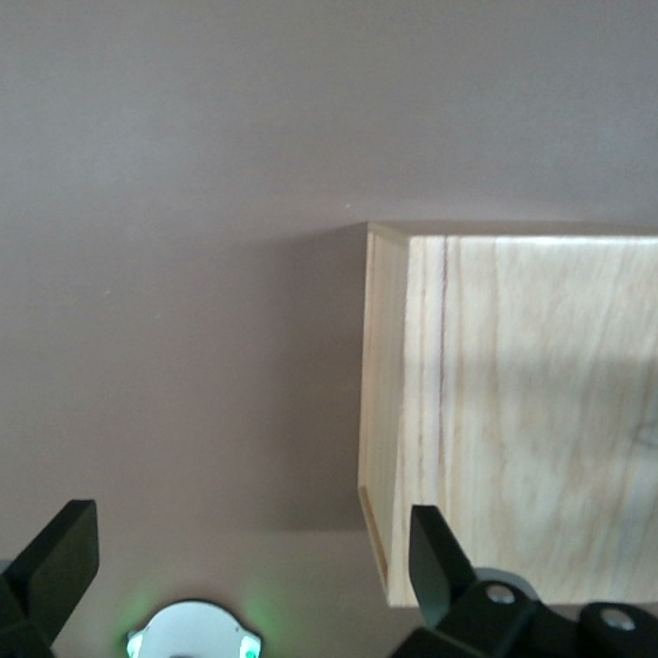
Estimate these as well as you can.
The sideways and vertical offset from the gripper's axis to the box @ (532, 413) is 21.8 cm to the right and 2.9 cm down.
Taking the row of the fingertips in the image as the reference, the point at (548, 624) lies below it.
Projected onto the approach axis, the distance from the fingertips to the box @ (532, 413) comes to 28.4 cm.
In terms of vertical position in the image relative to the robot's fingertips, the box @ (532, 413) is further up.
